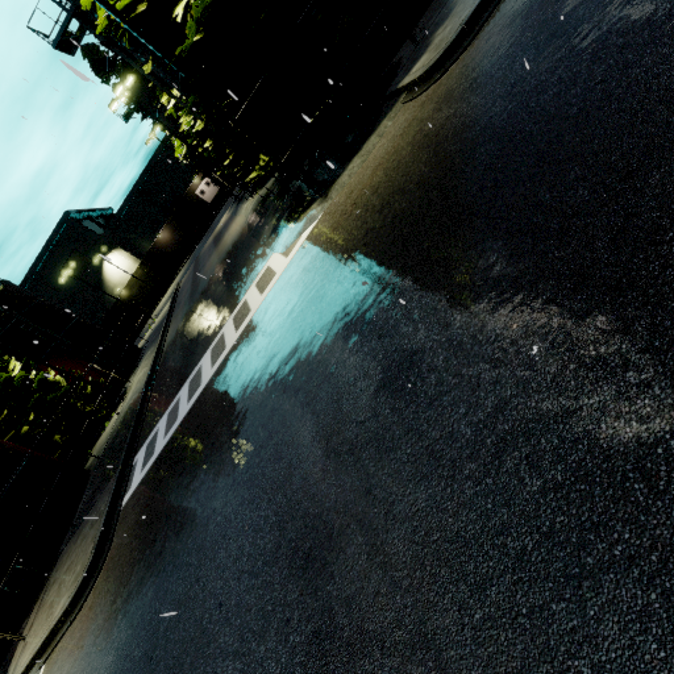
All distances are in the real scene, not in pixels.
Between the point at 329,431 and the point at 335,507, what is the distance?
1170 millimetres

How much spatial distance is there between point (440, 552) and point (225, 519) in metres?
4.56

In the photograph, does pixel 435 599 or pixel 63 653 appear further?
pixel 63 653

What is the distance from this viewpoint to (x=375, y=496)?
422cm

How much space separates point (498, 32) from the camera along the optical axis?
337 inches

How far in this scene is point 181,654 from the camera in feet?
18.6

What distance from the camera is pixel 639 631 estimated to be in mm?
2062

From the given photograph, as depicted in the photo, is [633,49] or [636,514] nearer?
[636,514]

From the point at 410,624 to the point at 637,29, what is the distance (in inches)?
262

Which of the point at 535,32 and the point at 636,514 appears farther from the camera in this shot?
the point at 535,32

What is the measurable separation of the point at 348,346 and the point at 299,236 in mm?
7628

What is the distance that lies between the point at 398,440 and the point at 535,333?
1.74 meters

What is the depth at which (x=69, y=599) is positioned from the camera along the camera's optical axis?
1124 centimetres

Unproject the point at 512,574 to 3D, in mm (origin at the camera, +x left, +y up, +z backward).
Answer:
(-1187, -1602, -2725)

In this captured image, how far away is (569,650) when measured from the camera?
225 centimetres

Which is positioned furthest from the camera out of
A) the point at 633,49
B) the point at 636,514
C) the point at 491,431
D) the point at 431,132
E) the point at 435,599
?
the point at 431,132

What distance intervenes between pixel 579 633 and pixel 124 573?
10.3m

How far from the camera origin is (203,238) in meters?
63.2

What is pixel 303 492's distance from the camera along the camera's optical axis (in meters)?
5.34

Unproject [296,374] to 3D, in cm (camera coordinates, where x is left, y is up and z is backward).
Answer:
(71, -68, -760)

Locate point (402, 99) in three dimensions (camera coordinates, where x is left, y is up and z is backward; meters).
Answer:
(-1.79, 6.43, -11.64)

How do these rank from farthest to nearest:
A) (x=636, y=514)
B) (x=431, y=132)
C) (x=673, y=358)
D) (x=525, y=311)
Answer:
(x=431, y=132) → (x=525, y=311) → (x=673, y=358) → (x=636, y=514)

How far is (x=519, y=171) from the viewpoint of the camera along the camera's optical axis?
207 inches
